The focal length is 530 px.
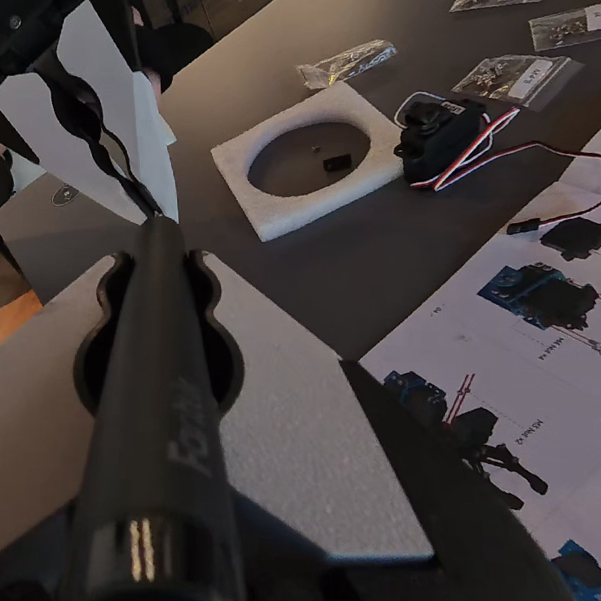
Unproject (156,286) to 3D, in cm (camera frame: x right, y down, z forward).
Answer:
(-2.9, -0.3, 10.1)

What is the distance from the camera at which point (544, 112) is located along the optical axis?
1.245 ft

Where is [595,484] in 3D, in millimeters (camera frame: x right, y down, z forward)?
(108, 72, 243)

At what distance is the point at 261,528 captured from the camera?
0.225ft

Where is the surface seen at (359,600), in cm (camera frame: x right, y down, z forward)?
(0.5, 3.4, 6.3)

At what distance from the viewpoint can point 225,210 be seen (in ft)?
1.308

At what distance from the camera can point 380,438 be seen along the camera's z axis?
3.36 inches

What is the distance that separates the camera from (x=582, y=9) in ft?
1.412

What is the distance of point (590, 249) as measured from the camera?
0.307 metres

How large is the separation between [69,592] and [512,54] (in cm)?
44.3

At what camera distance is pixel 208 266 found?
0.122 metres

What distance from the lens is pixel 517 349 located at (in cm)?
28.5

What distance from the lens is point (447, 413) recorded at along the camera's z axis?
10.68 inches
